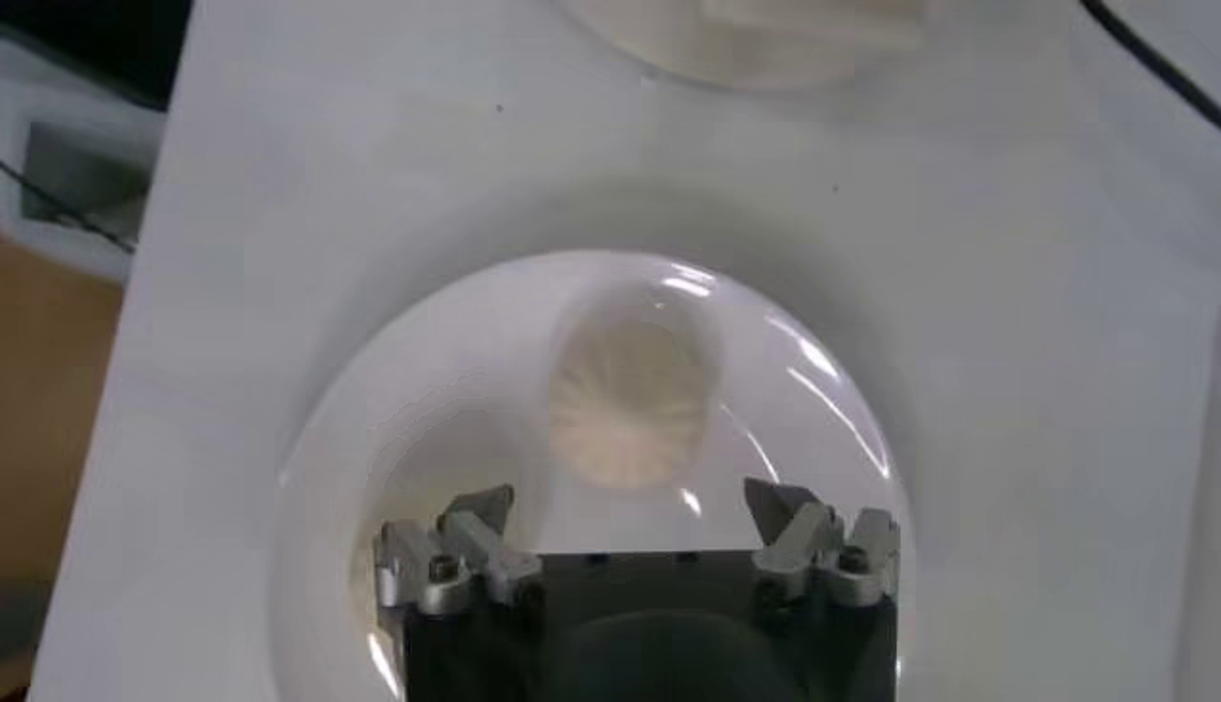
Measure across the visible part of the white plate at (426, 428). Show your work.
Physical size: about 28.8 cm
Edges: (276, 520), (856, 388)
Size in the image = sqrt((856 - 276)^2 + (520 - 388)^2) = 595 px
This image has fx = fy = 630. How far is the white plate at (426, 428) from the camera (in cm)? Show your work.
Depth = focal length * physical size / size in the image = 630 * 28.8 / 595 = 30.5 cm
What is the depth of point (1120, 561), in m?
0.359
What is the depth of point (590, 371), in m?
0.322
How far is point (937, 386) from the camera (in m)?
0.352
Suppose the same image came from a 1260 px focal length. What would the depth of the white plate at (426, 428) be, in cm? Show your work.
Depth = focal length * physical size / size in the image = 1260 * 28.8 / 595 = 61.0 cm
